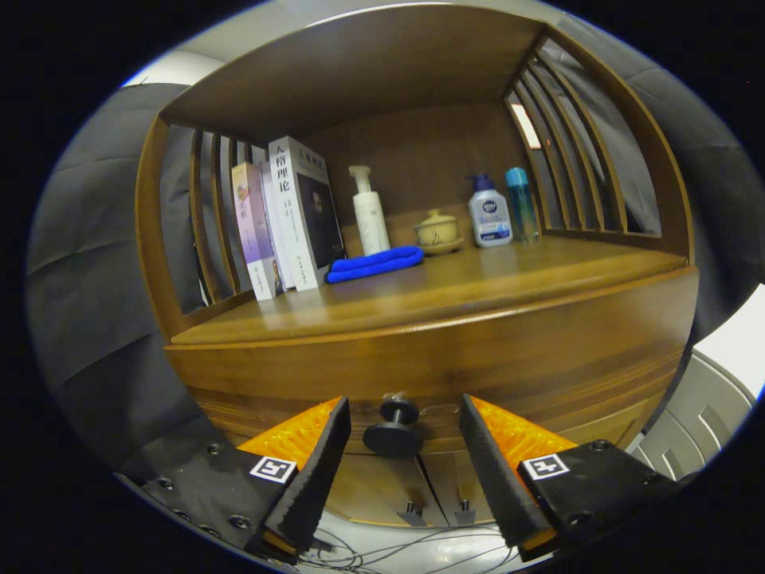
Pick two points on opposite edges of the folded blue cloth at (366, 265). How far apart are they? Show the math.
Actual span ≈ 13.5 cm
Edge pixels: (327, 274), (423, 253)
Apparent span = √((423 − 327)² + (274 − 253)²) = 98 px
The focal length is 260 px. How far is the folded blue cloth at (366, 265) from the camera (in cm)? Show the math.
Distance from the camera = focal length × actual span ÷ apparent span = 260 × 13.5 ÷ 98 = 35.8 cm
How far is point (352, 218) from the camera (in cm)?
48.8
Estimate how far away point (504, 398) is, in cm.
16.0
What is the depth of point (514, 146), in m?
0.413
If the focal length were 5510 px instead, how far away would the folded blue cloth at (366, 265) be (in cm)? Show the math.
Distance from the camera = focal length × actual span ÷ apparent span = 5510 × 13.5 ÷ 98 = 759.0 cm
